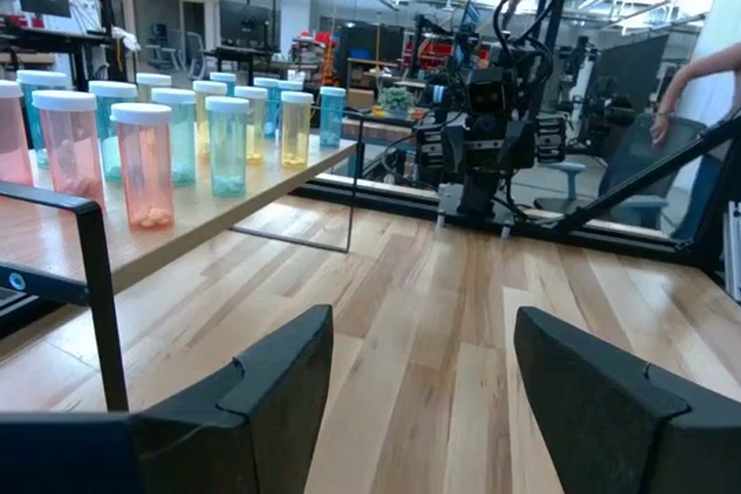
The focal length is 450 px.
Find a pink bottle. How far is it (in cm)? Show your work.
Position in the image: (140, 118)
Endpoints: (141, 102), (144, 227)
Apparent size = √((144 − 141)² + (227 − 102)²) = 125 px
Actual size ≈ 6.1 cm
Depth = focal length × actual size / apparent size = 450 × 6.1 / 125 = 22.0 cm
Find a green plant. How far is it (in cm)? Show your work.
Position in the image: (397, 100)
Endpoints: (379, 100), (413, 100)
Apparent size = 413 − 379 = 34 px
Actual size ≈ 15.2 cm
Depth = focal length × actual size / apparent size = 450 × 15.2 / 34 = 201.2 cm
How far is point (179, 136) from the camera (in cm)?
29.3
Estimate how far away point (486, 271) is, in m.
0.585
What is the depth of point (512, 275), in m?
0.581
